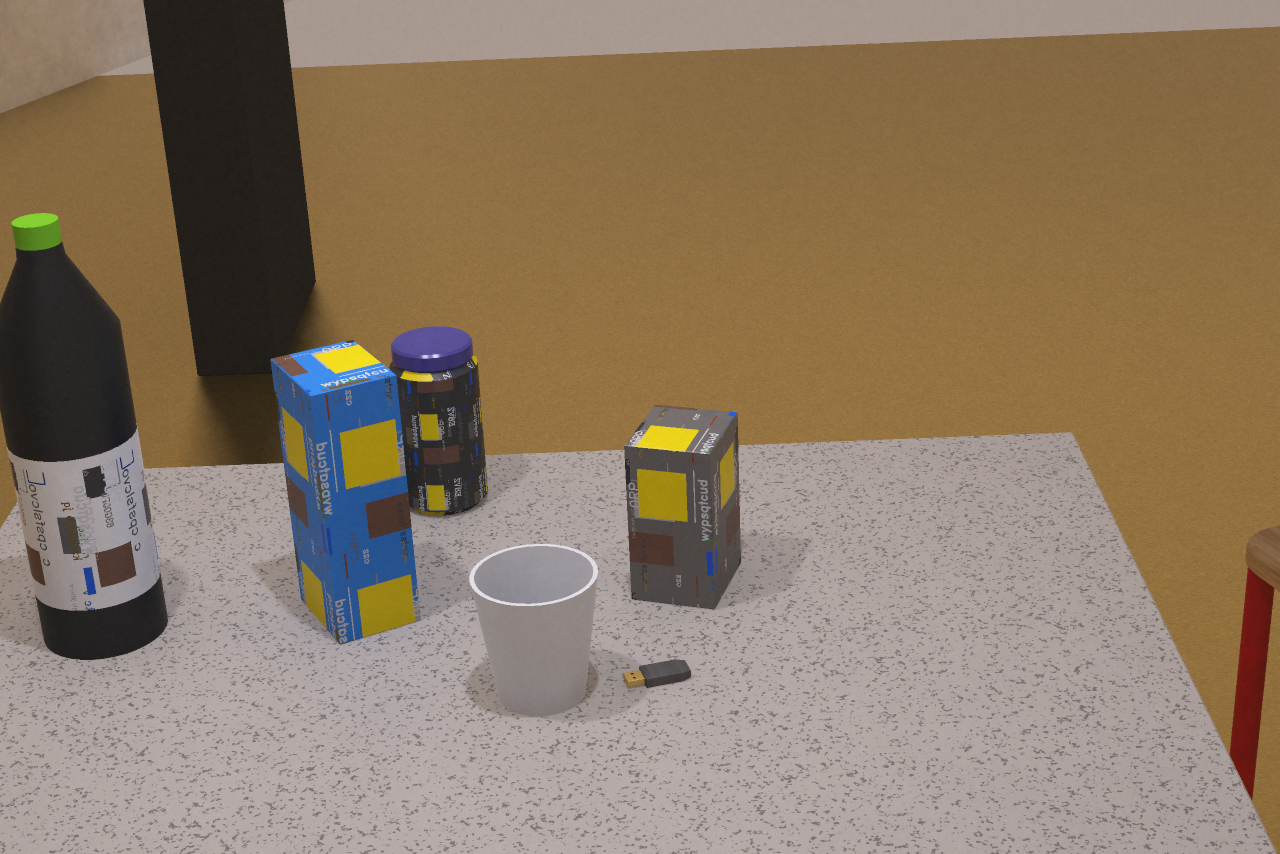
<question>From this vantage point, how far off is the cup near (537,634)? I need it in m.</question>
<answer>1.28 meters</answer>
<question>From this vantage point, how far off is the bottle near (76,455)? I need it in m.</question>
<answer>1.34 meters</answer>
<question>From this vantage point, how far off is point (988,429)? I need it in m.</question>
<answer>3.37 meters</answer>
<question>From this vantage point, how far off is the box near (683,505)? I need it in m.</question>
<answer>1.40 meters</answer>
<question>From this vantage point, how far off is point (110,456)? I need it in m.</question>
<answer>1.35 meters</answer>
